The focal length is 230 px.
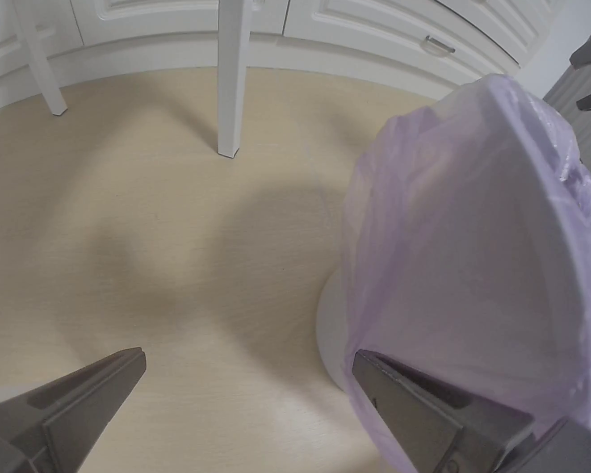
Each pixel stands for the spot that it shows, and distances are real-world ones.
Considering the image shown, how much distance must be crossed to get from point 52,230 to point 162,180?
169mm

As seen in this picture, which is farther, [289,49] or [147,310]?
[289,49]

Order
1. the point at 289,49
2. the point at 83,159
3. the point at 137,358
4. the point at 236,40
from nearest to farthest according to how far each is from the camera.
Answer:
the point at 137,358 < the point at 236,40 < the point at 83,159 < the point at 289,49

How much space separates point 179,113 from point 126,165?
135 millimetres

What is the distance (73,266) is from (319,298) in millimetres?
301

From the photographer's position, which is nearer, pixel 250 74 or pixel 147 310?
pixel 147 310

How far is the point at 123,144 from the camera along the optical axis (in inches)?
11.01

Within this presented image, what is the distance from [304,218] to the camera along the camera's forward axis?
310 mm

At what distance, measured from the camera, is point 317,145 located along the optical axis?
37.9 centimetres

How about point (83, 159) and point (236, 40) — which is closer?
point (236, 40)

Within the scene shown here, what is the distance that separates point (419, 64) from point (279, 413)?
78.0cm

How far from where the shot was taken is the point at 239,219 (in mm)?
282

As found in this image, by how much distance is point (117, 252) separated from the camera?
0.22 m

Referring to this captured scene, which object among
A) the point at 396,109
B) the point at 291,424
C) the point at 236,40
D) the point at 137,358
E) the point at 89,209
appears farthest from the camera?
the point at 396,109

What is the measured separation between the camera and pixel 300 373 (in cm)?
22.7

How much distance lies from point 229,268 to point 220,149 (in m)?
0.17

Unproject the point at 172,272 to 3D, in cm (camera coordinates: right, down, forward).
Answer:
(-13.5, 4.0, 23.1)

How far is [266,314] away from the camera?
9.58 inches

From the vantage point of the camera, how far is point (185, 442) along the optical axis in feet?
0.53

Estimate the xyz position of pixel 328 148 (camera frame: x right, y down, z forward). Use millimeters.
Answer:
(58, -149, 384)

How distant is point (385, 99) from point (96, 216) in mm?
656

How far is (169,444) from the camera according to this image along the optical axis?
15.6cm

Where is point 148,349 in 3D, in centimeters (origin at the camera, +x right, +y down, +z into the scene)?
(-14.5, 11.8, 19.0)
